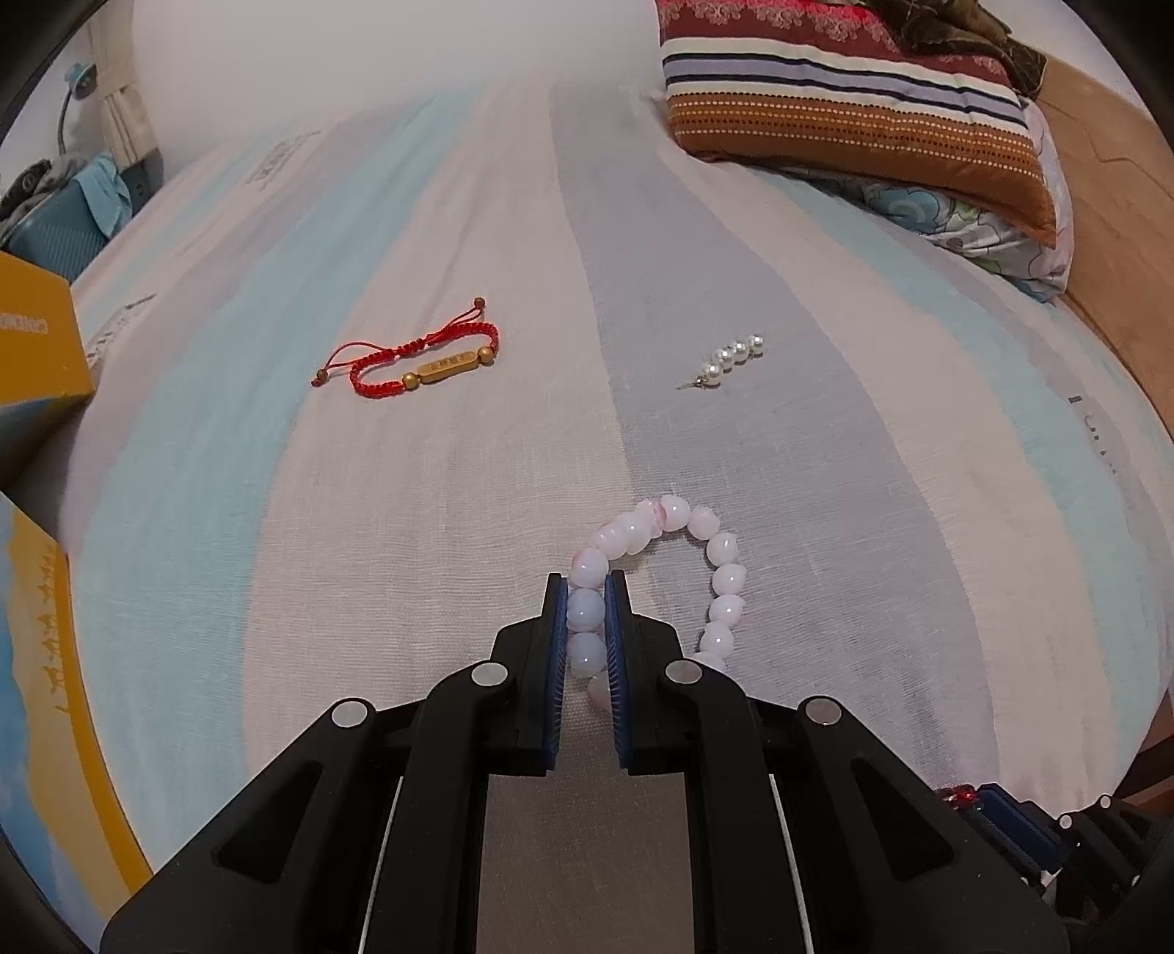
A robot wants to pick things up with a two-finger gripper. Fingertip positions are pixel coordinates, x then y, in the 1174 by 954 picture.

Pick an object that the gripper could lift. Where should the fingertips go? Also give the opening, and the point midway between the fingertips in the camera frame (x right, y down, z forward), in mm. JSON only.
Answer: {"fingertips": [[398, 333], [452, 409]], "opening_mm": 74, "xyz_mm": [-78, -56, 204]}

